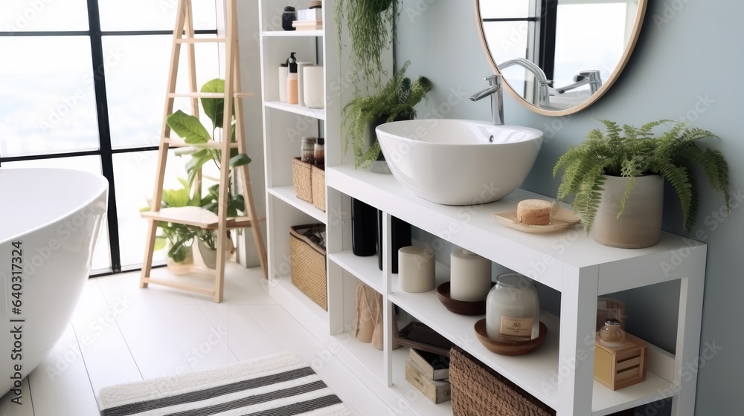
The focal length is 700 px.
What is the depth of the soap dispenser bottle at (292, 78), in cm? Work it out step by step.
Endpoints: (292, 51), (293, 104)
Physical size ≈ 24.5 cm
Size in the image = √((293 - 292)² + (104 - 51)²) = 53 px
Depth = focal length · physical size / size in the image = 700 · 24.5 / 53 = 323.6 cm
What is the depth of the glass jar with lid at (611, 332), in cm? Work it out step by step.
Endpoints: (611, 318), (611, 347)
Physical size ≈ 7.5 cm
Size in the image = 347 - 318 = 29 px
Depth = focal length · physical size / size in the image = 700 · 7.5 / 29 = 181.0 cm
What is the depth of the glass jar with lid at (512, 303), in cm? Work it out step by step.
Endpoints: (512, 272), (512, 342)
Physical size ≈ 20.0 cm
Size in the image = 342 - 272 = 70 px
Depth = focal length · physical size / size in the image = 700 · 20.0 / 70 = 200.0 cm
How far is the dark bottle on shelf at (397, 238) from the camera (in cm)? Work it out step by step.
Endpoints: (394, 216), (394, 273)
Physical size ≈ 22.0 cm
Size in the image = 273 - 216 = 57 px
Depth = focal length · physical size / size in the image = 700 · 22.0 / 57 = 270.2 cm
